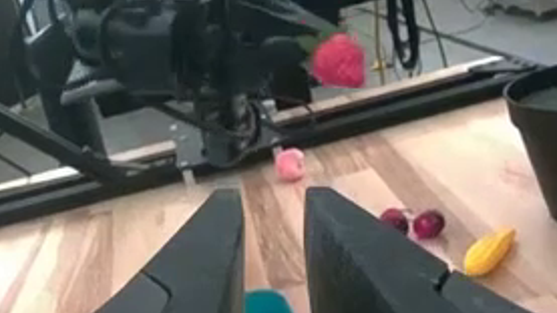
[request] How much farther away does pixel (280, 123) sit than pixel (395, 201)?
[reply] about 8.8 in
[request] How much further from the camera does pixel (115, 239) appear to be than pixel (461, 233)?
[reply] about 5.0 in
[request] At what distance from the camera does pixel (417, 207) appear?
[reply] about 22.7 in
